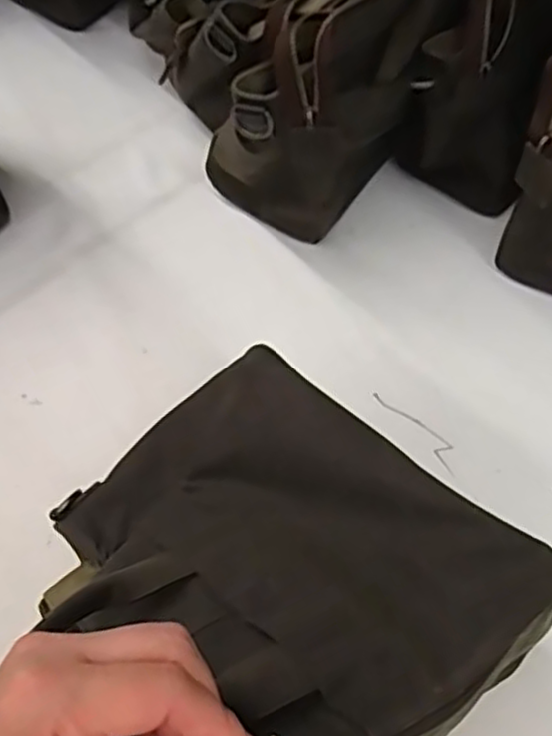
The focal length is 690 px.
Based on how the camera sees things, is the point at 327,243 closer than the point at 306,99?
No

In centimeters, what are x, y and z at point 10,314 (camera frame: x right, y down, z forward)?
(-21.7, -3.9, 60.4)

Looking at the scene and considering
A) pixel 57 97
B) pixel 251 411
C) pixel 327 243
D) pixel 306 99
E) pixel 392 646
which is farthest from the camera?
pixel 57 97

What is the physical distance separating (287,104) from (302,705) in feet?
1.211

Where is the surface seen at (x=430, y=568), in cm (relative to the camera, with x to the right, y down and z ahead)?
(7.7, 10.0, 32.6)

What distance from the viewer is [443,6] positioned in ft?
1.624

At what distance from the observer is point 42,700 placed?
204 millimetres

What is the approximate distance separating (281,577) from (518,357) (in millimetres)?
303

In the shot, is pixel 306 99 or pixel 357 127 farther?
pixel 357 127

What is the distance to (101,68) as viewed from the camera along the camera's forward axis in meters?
0.767

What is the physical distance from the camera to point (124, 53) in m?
0.775

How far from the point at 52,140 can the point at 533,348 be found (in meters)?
0.478

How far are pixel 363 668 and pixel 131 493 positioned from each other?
20.8 centimetres

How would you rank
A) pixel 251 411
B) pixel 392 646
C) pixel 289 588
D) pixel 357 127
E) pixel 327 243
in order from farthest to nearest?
pixel 327 243
pixel 357 127
pixel 251 411
pixel 289 588
pixel 392 646

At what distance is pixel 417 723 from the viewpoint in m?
0.257

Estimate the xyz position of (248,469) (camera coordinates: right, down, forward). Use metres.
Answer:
(-0.016, 0.061, 0.400)

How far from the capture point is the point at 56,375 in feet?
1.849

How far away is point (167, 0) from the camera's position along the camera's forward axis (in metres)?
0.625

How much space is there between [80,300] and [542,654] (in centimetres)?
45.4

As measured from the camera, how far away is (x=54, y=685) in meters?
0.207

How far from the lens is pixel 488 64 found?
0.500 m

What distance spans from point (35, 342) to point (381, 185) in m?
0.329

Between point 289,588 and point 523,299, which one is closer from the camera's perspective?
point 289,588
